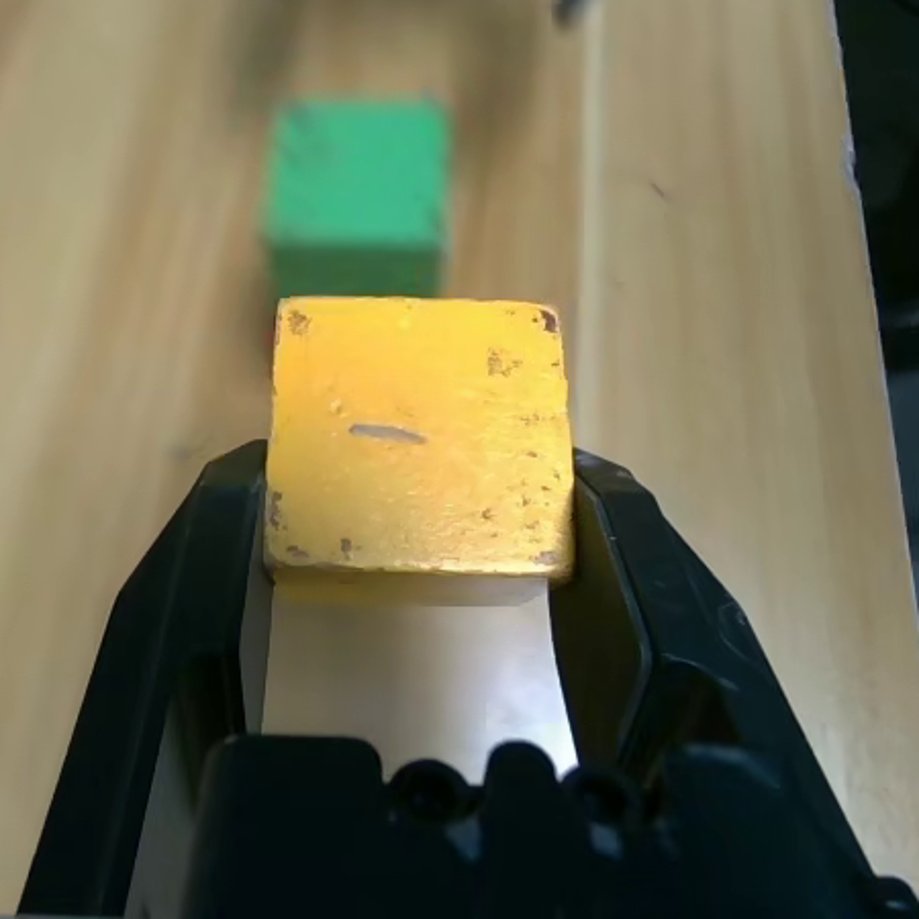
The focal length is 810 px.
If rows were numbered upward starting from the bottom edge, which of the green block near column 358, row 168 or the yellow block near column 421, row 448 would be in a higher-numbered row?
The green block
Would a student be correct in claiming the camera is closer to the green block near column 358, row 168 than to the yellow block near column 421, row 448?
No
